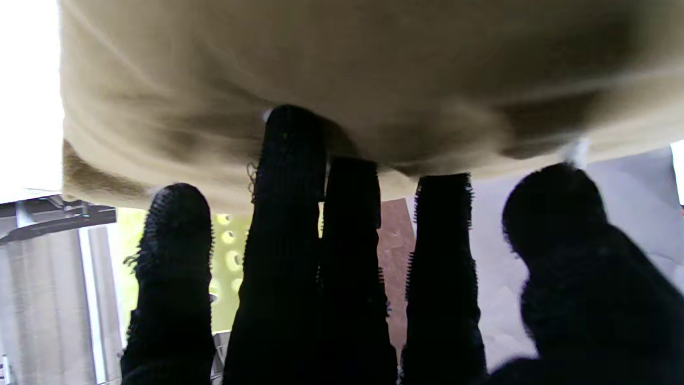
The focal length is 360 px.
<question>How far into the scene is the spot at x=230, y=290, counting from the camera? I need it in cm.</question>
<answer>25.6 cm</answer>
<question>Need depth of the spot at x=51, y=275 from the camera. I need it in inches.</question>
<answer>17.8 in</answer>
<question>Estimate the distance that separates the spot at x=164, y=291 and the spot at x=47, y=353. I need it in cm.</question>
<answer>48.6 cm</answer>
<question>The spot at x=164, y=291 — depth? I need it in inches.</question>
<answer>3.7 in</answer>
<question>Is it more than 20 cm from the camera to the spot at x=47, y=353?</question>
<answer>yes</answer>
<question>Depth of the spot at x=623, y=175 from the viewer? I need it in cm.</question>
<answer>87.8 cm</answer>
